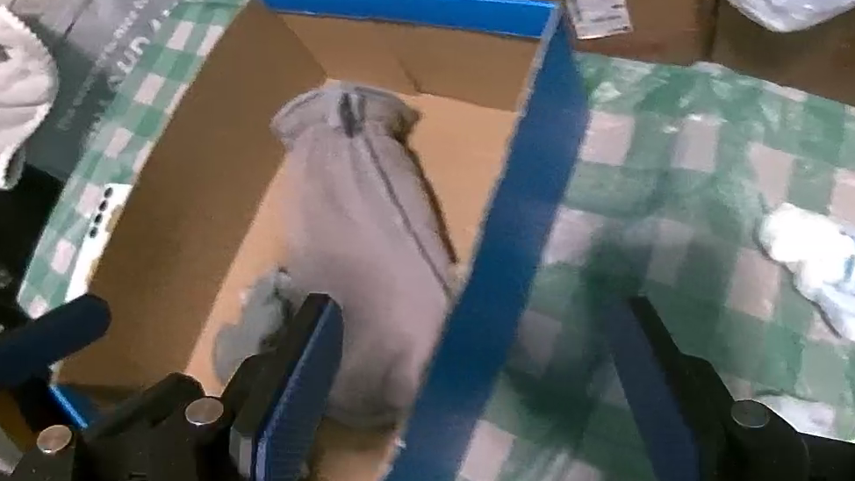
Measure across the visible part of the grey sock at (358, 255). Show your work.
True size ≈ 9.7 cm
Edge pixels: (288, 272), (442, 235)
Apparent size = √((442 − 288)² + (272 − 235)²) = 158 px
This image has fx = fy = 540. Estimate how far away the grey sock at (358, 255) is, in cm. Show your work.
Depth = focal length × true size ÷ apparent size = 540 × 9.7 ÷ 158 = 33.2 cm
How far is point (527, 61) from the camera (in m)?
0.299
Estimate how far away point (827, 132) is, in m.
0.279
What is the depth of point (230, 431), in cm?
7.1
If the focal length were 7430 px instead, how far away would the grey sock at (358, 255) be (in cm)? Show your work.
Depth = focal length × true size ÷ apparent size = 7430 × 9.7 ÷ 158 = 456.1 cm
